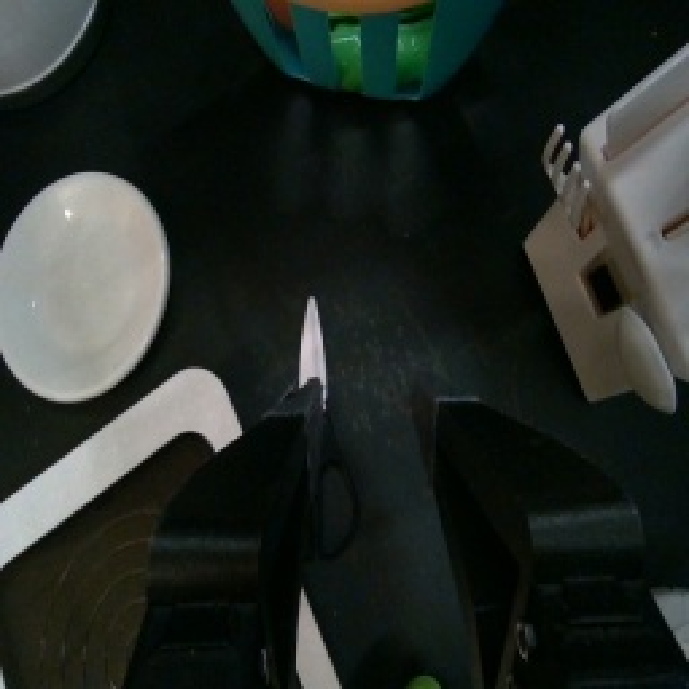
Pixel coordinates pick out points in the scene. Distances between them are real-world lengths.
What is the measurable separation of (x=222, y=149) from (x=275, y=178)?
3.3 cm

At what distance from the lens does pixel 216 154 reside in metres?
0.229

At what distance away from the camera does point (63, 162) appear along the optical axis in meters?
0.231

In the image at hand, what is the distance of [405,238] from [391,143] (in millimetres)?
42

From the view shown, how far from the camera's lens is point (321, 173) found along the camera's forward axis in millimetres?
225

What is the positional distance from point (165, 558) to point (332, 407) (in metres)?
0.134

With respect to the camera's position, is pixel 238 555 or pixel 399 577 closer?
pixel 238 555

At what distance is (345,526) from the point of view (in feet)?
0.631

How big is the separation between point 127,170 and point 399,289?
15.5 cm

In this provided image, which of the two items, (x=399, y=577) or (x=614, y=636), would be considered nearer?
(x=614, y=636)

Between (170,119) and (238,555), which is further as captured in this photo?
(170,119)

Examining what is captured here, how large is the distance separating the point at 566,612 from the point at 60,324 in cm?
22.7

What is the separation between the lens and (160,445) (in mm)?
196

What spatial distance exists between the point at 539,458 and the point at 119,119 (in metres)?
0.250

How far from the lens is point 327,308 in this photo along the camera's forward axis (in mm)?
211

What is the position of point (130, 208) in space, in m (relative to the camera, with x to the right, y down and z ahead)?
(-0.108, -0.052, 0.212)

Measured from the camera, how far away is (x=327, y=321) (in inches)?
8.26

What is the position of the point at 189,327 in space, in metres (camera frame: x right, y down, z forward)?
(-0.078, -0.007, 0.212)

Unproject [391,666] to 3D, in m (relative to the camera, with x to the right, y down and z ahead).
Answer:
(0.021, 0.104, 0.182)

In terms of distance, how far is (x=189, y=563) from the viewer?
0.070 metres

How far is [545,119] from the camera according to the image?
0.739 feet
